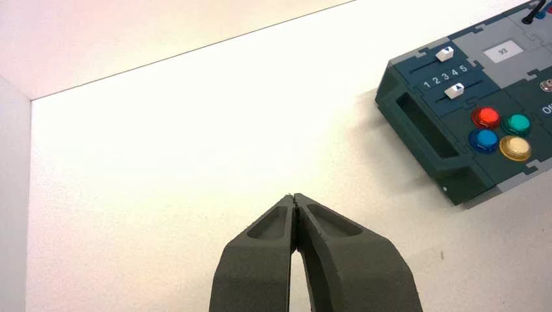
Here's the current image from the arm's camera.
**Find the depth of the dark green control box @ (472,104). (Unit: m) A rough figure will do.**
Approx. 0.36 meters

